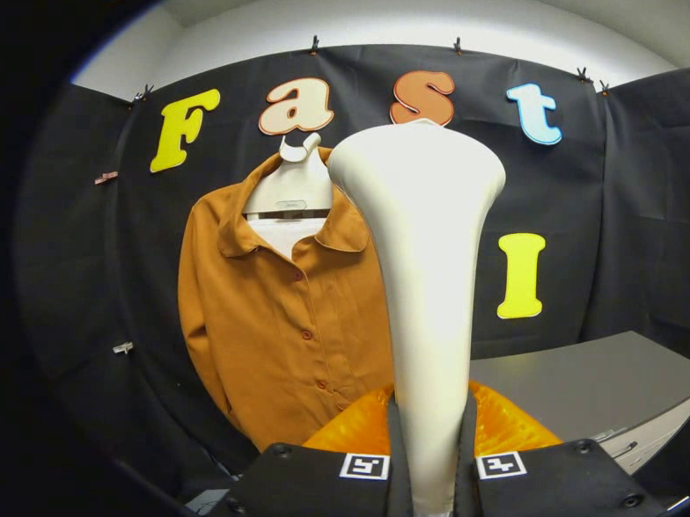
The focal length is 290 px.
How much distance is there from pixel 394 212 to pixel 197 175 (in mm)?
918

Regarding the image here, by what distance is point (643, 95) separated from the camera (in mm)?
406

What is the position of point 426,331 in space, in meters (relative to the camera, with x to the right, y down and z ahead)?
(0.029, 0.031, 0.100)

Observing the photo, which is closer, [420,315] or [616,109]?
[420,315]

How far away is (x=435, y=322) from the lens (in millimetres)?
99

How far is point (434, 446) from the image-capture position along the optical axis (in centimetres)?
9.4

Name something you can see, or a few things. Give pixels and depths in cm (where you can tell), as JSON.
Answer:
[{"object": "grey table", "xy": [595, 381], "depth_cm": 30.5}, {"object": "orange-brown button shirt", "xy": [278, 318], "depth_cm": 40.3}, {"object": "white hanger", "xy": [293, 187]}, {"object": "white garment steamer", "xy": [428, 284], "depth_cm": 10.1}]

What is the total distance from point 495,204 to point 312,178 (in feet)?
1.903

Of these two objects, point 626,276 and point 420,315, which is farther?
point 626,276

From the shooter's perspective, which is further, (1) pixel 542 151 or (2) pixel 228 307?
(1) pixel 542 151

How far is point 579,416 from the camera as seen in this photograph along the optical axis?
246 millimetres

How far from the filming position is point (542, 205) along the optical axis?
708 mm

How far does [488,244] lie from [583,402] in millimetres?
575

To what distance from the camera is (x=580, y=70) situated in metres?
0.597

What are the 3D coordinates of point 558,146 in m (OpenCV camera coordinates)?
(0.644, -0.430, 0.664)

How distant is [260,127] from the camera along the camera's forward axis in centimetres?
78.1

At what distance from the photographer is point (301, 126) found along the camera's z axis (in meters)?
0.766

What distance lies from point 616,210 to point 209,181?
134.1 centimetres
